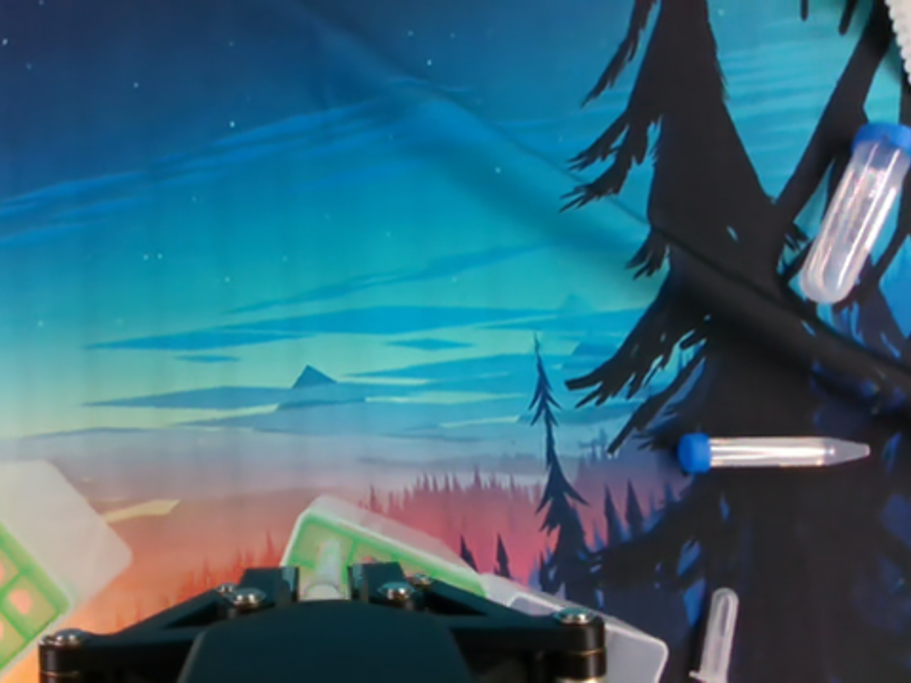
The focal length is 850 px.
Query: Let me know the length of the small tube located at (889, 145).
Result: I'd put the small tube located at (889, 145) at 10.6 cm.
